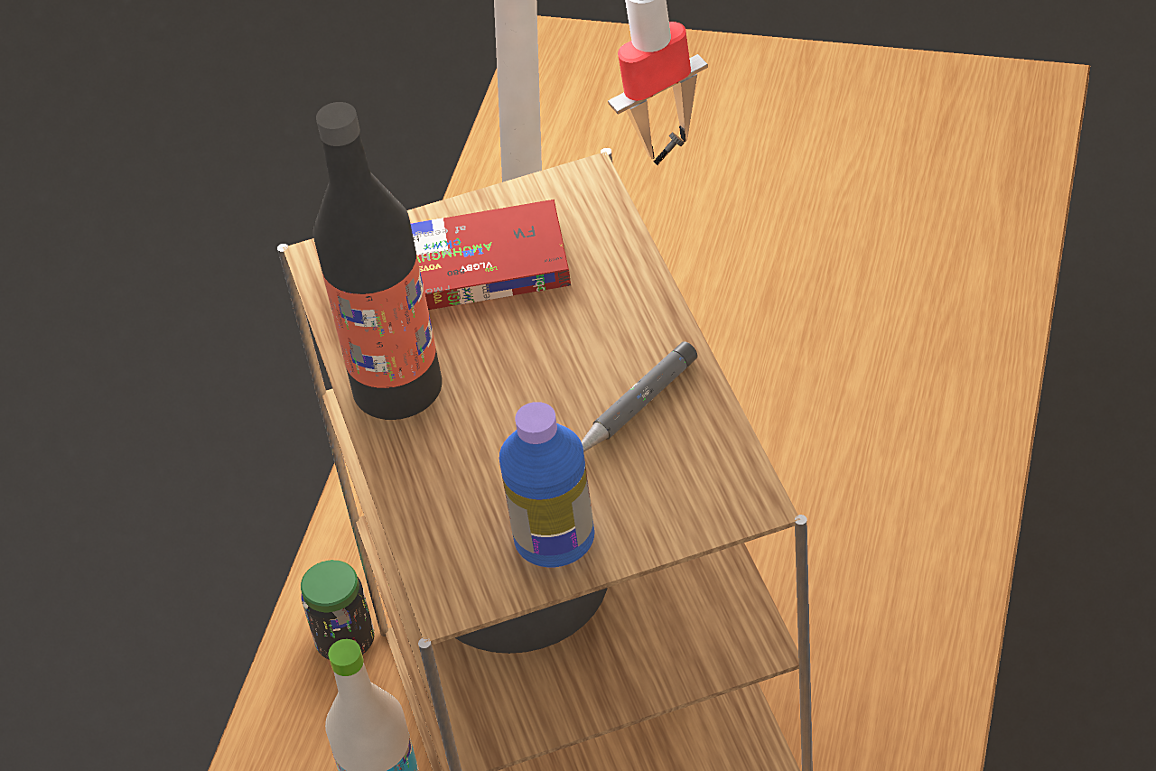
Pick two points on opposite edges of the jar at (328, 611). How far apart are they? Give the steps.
True size ≈ 6.4 cm
Edges: (307, 617), (366, 601)
Size in the image = √((366 - 307)² + (617 - 601)²) = 61 px
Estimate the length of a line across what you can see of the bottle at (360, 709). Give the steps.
True size ≈ 6.9 cm
Edges: (326, 719), (397, 700)
Size in the image = √((397 - 326)² + (719 - 700)²) = 73 px
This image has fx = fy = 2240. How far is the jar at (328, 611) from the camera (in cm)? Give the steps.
Depth = focal length × true size / size in the image = 2240 × 6.4 / 61 = 235.0 cm
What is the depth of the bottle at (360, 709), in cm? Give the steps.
Depth = focal length × true size / size in the image = 2240 × 6.9 / 73 = 211.7 cm
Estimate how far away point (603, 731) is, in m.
1.863
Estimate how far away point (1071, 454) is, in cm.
353.0
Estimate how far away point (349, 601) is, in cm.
235.3
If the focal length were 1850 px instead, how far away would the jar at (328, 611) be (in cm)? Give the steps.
Depth = focal length × true size / size in the image = 1850 × 6.4 / 61 = 194.1 cm
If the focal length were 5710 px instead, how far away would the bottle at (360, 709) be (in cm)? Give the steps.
Depth = focal length × true size / size in the image = 5710 × 6.9 / 73 = 539.7 cm
